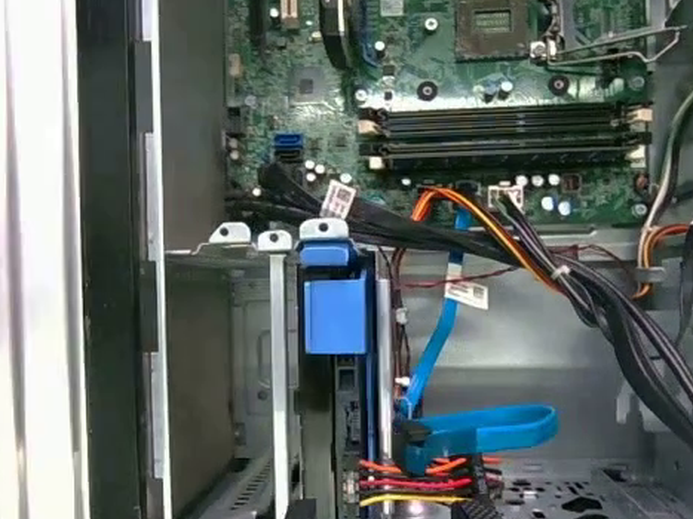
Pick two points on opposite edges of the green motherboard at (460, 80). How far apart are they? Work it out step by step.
Actual span ~ 24.5 cm
Edges: (227, 80), (649, 80)
Apparent span = 649 - 227 = 422 px
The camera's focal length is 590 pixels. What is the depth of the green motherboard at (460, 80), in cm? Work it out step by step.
Distance from the camera = focal length * actual span / apparent span = 590 * 24.5 / 422 = 34.3 cm
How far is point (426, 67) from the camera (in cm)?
34.5
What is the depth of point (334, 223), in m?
0.208
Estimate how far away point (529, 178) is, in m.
0.336
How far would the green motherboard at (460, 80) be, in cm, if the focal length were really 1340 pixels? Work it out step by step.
Distance from the camera = focal length * actual span / apparent span = 1340 * 24.5 / 422 = 77.8 cm
